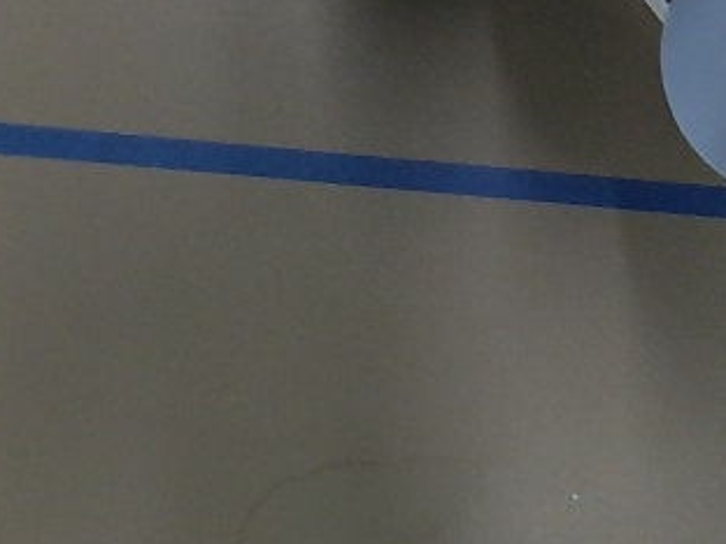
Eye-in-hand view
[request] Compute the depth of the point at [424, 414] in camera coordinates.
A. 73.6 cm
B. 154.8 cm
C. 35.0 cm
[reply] C.
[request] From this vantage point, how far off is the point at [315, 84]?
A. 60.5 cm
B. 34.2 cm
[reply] B.
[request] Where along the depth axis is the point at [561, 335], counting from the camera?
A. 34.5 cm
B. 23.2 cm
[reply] A.
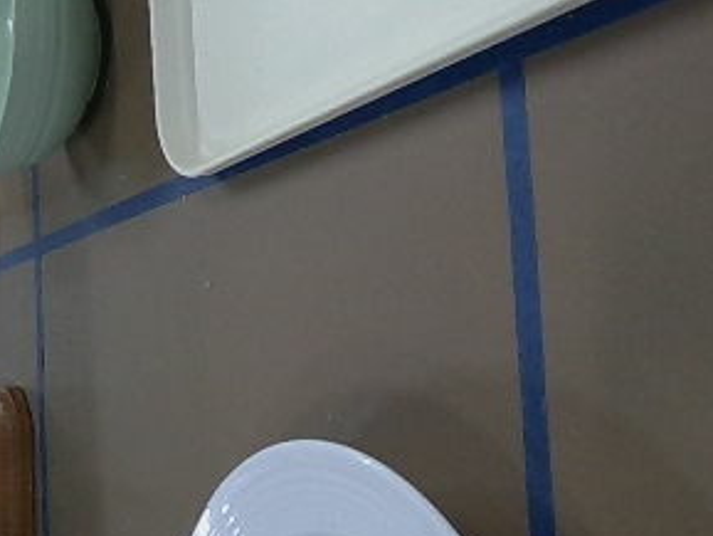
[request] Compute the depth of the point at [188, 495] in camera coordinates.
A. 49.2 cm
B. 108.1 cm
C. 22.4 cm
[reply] A.
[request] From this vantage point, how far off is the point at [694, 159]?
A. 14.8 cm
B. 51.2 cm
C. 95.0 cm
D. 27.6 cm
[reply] D.
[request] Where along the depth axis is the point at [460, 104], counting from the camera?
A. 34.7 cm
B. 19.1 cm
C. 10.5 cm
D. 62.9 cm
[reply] A.
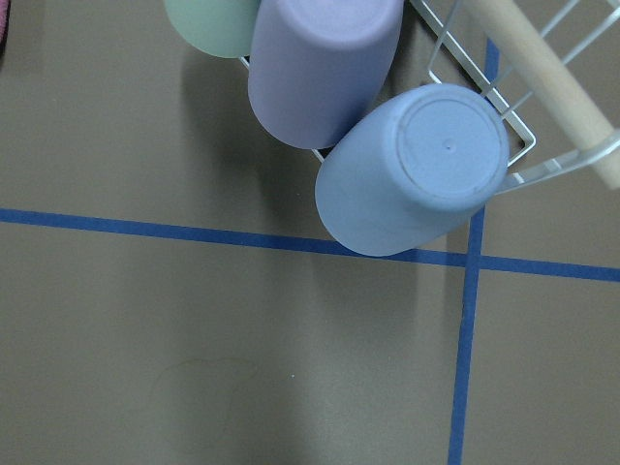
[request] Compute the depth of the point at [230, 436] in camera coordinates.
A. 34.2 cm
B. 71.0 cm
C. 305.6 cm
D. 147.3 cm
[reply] A.
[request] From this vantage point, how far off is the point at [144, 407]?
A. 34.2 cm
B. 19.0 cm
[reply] A.
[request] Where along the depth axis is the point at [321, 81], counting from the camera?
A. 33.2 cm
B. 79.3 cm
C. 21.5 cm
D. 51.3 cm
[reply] C.
